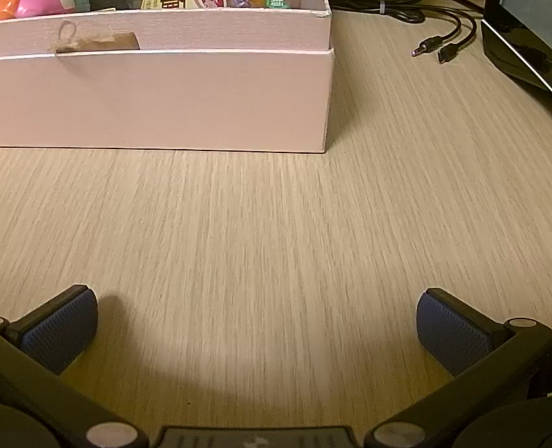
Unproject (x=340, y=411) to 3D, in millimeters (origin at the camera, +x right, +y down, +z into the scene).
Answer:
(19, 55, 137)

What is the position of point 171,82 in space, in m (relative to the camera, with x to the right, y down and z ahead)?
(-0.044, -0.059, 0.196)

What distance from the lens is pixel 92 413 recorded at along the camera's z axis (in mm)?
63

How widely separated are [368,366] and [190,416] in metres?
0.06

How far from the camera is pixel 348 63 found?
0.30 meters

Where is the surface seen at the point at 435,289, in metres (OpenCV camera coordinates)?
(0.048, 0.020, 0.143)

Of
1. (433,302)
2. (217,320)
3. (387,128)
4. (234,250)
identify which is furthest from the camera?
(387,128)

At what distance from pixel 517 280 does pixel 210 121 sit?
0.14 metres

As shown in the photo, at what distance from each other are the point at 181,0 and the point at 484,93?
188mm

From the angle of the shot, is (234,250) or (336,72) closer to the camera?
(234,250)

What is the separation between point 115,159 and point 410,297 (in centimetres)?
14.2

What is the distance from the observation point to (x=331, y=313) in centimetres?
16.2

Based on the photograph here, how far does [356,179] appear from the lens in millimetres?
213

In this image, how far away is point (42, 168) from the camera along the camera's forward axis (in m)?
0.21

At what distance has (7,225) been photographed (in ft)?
0.60

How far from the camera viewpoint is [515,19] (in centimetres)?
27.6

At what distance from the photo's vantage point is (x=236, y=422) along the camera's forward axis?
0.13m

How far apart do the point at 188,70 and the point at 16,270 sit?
0.349ft

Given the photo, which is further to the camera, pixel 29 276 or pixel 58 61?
pixel 58 61

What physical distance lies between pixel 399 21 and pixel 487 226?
0.755 feet

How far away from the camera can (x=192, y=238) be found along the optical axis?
0.18 metres

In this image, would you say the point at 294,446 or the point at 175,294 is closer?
the point at 294,446

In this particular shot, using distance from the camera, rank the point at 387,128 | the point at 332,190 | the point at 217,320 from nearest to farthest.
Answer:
the point at 217,320 < the point at 332,190 < the point at 387,128
